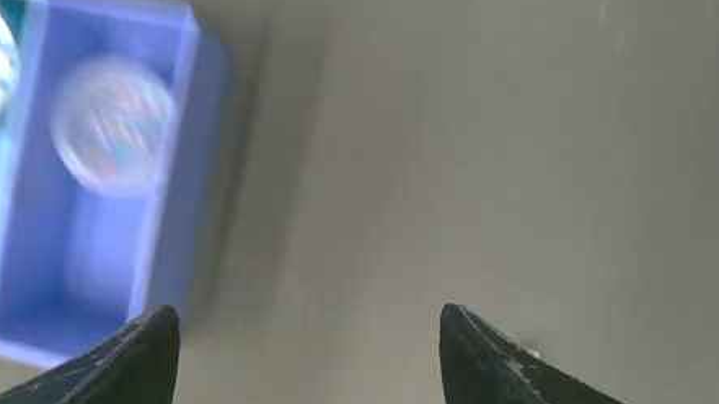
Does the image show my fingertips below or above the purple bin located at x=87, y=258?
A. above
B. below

B

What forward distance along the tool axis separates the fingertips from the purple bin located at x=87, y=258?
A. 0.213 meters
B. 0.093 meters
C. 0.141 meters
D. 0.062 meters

C

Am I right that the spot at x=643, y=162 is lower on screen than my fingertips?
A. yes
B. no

B

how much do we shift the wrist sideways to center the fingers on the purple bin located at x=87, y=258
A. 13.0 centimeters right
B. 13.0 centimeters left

B

